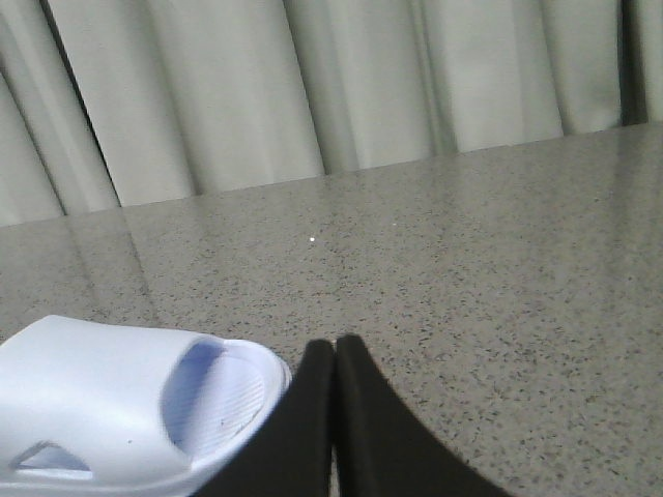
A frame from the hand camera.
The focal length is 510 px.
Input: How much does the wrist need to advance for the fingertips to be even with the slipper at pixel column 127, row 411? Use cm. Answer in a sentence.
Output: The approach depth from the fingertips to the slipper at pixel column 127, row 411 is about 6.6 cm.
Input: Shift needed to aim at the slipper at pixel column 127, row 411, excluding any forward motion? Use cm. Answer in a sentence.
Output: In the wrist camera view, aligning the jaws with the slipper at pixel column 127, row 411 takes a move of 8.1 cm to the left and 6.3 cm down.
